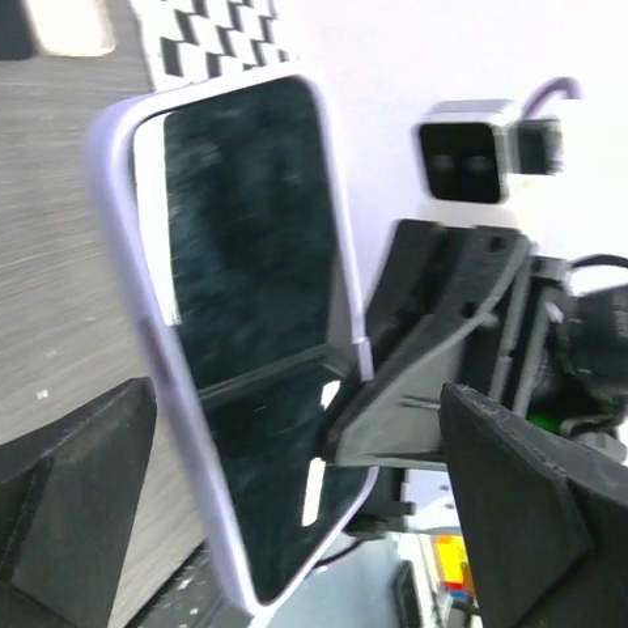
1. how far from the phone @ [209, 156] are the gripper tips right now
Approximately 2.4 inches.
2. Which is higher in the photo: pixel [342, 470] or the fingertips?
The fingertips.
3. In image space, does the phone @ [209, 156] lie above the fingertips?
Yes.
